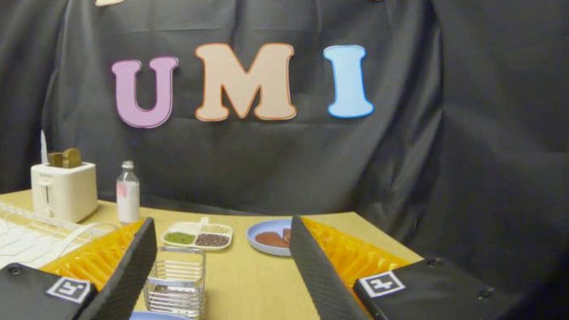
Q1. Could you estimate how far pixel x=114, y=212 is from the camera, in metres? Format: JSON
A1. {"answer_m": 0.667}

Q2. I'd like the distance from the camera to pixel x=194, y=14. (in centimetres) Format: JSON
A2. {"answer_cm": 86.2}

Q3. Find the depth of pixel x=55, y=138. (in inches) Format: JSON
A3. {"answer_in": 32.1}

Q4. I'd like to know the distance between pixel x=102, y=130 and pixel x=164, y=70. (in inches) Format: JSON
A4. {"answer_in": 14.9}

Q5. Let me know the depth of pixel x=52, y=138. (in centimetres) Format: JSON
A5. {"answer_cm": 80.8}

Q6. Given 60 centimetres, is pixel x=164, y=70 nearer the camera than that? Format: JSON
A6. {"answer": false}

